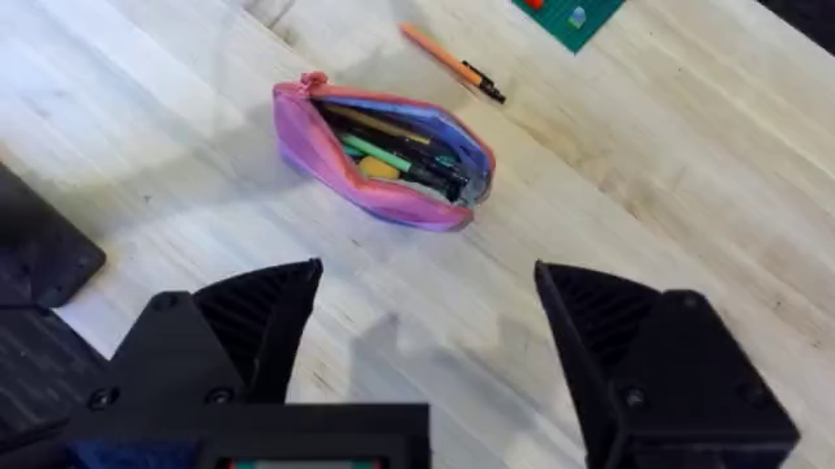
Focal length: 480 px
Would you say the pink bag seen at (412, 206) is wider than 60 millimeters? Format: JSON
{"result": true}

